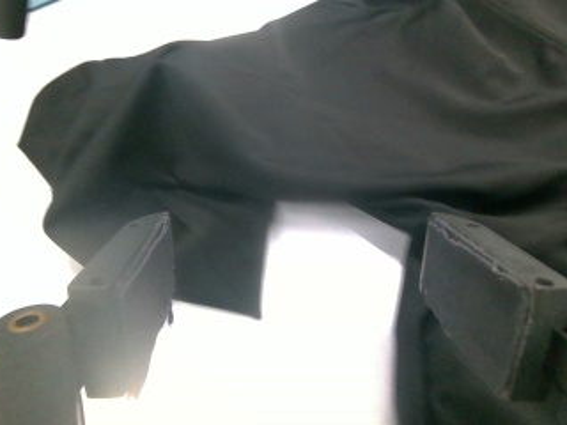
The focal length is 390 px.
Query: Say which is more distant from the camera: the spot at pixel (x=16, y=215) or the spot at pixel (x=13, y=94).
Result: the spot at pixel (x=13, y=94)
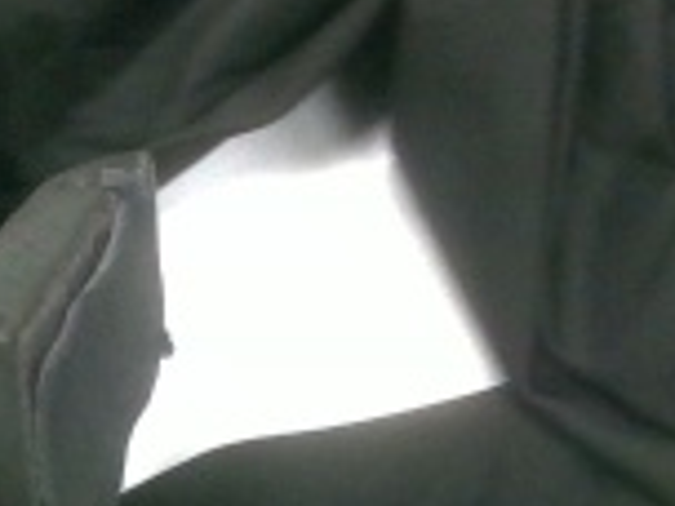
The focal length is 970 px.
Query: Say which is more distant from the camera: the spot at pixel (x=59, y=201) or the spot at pixel (x=410, y=375).
Result: the spot at pixel (x=410, y=375)
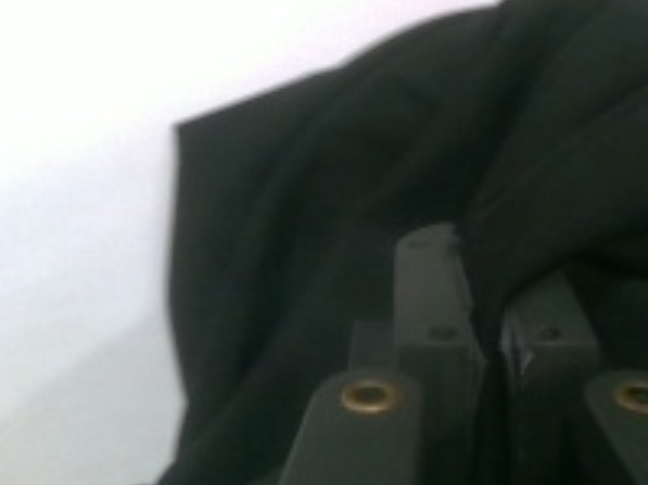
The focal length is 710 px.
Query: Say which is more distant from the camera: the spot at pixel (x=8, y=43) or the spot at pixel (x=454, y=301).
Result: the spot at pixel (x=8, y=43)
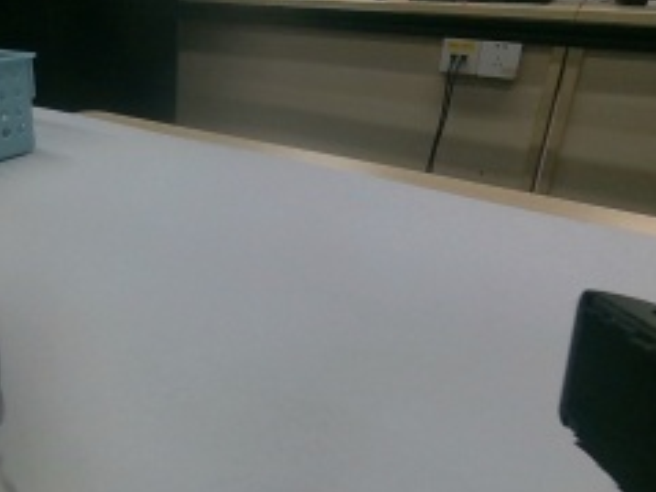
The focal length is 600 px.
Query: Say which is more distant from the camera: the spot at pixel (x=253, y=174) or the spot at pixel (x=426, y=166).
Result: the spot at pixel (x=426, y=166)
